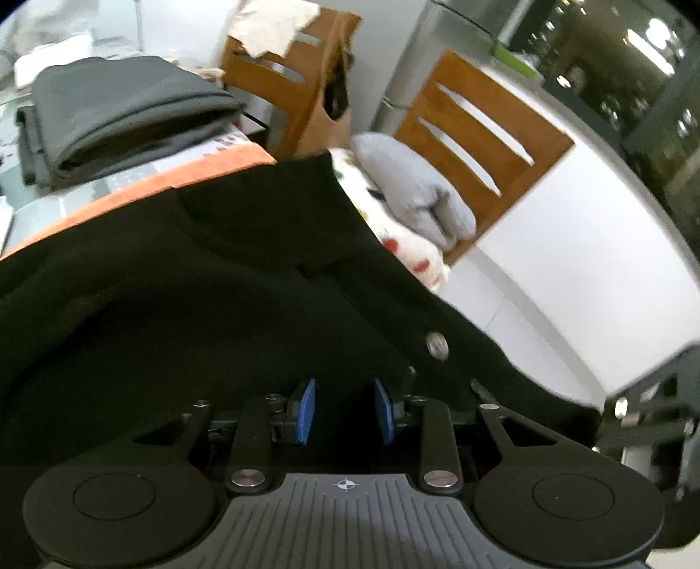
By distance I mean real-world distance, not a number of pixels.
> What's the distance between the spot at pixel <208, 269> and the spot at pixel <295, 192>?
9.4 centimeters
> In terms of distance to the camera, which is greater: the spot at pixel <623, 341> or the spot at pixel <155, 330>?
the spot at pixel <623, 341>
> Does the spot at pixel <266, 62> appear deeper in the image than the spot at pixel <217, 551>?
yes
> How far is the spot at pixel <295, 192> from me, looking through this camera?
22.7 centimeters
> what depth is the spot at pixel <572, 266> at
122.3 centimeters
